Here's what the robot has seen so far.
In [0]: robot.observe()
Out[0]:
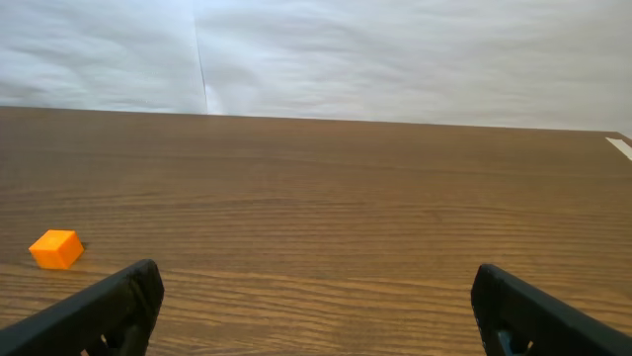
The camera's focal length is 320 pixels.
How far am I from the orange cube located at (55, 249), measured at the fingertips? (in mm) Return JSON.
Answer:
{"value_mm": 314}
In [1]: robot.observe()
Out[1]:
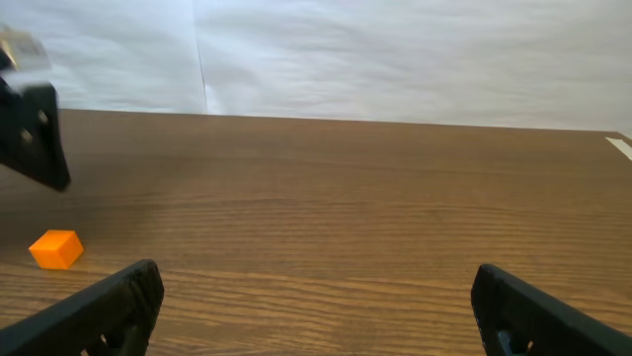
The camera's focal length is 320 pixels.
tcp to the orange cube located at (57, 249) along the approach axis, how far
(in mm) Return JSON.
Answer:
{"value_mm": 156}
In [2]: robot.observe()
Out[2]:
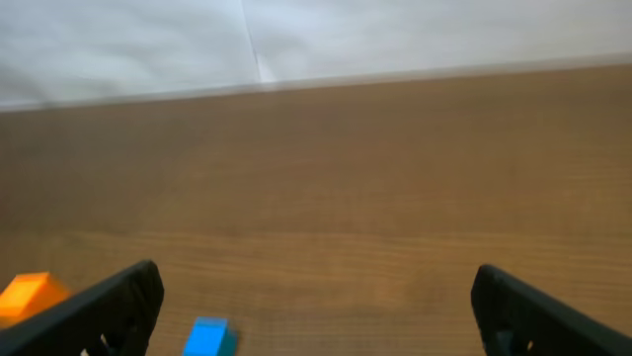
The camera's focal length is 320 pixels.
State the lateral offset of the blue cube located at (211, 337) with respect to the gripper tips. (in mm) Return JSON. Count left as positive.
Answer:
{"left_mm": 76}
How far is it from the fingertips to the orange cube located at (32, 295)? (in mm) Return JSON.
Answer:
{"value_mm": 226}
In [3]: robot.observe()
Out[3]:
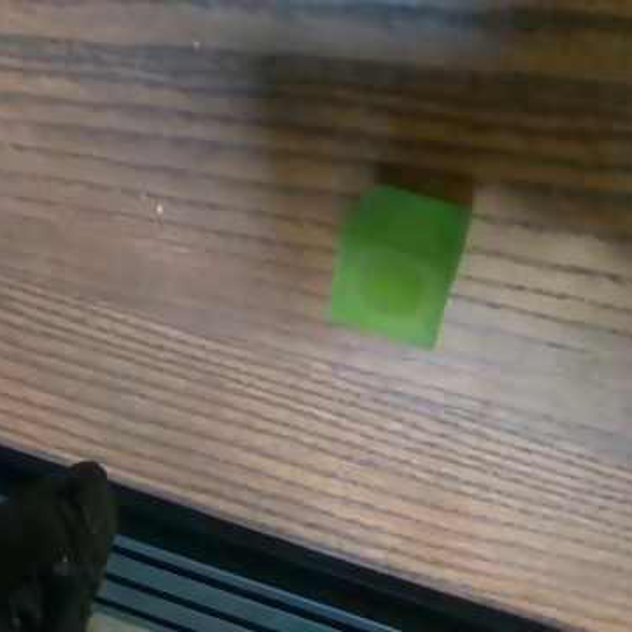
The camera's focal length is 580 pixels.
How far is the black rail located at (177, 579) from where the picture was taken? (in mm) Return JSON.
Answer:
{"value_mm": 229}
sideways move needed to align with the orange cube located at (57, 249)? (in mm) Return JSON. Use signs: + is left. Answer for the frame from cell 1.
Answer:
{"left_mm": 243}
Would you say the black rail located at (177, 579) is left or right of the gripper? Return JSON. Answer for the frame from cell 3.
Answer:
{"value": "left"}
